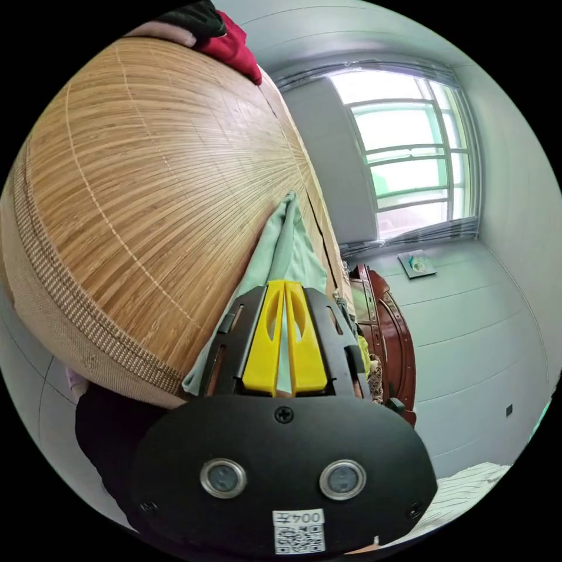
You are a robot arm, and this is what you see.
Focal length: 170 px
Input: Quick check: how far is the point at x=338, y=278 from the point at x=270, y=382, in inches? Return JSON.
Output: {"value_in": 53.1}
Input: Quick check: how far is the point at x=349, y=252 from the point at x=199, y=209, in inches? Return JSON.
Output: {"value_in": 113.1}
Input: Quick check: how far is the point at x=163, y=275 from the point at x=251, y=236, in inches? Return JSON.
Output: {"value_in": 5.7}
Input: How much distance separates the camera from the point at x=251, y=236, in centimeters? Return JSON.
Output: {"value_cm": 22.8}
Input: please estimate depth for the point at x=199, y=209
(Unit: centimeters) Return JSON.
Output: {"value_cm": 14.5}
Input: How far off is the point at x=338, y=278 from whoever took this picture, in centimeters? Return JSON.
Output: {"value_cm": 132.3}
